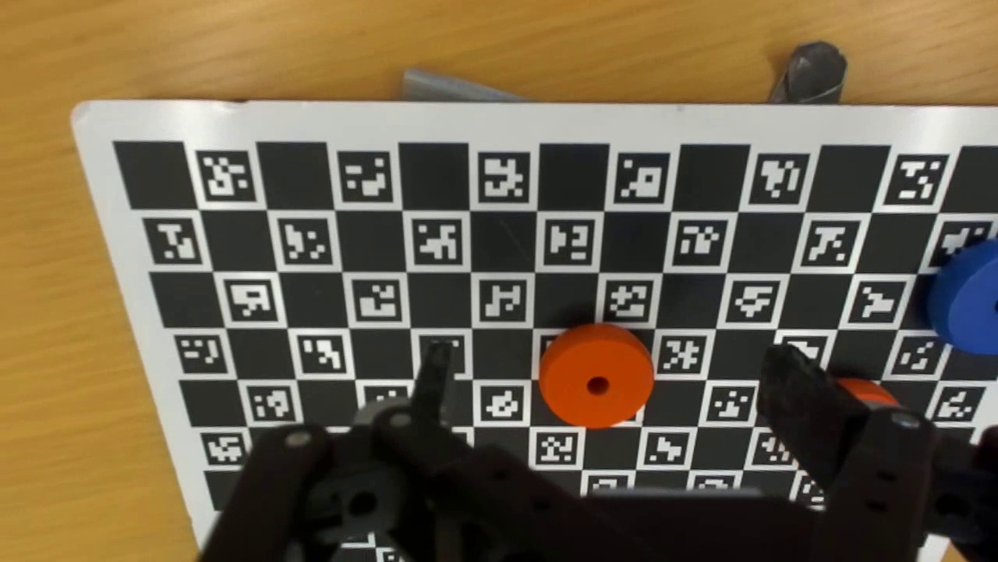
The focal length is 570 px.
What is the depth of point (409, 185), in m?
0.17
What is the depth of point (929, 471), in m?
0.09
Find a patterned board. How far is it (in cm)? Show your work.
Pixel: (374, 250)
Edge pixels: (131, 320), (925, 320)
Apparent size = 925 − 131 = 794 px
Actual size ≈ 25.7 cm
Depth = focal length × actual size ÷ apparent size = 570 × 25.7 ÷ 794 = 18.4 cm
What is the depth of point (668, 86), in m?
0.17
